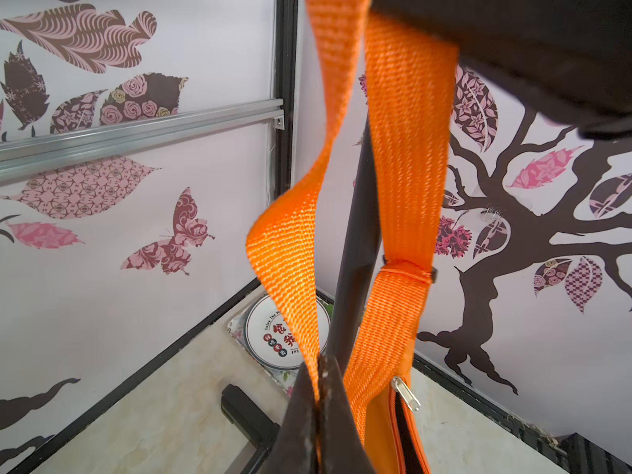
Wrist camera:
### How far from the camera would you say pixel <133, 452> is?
432 mm

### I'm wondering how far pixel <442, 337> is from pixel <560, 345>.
203 mm

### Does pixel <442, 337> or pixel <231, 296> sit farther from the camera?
pixel <231, 296>

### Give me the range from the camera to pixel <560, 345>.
476 mm

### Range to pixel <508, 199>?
429 mm

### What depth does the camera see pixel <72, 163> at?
319 mm

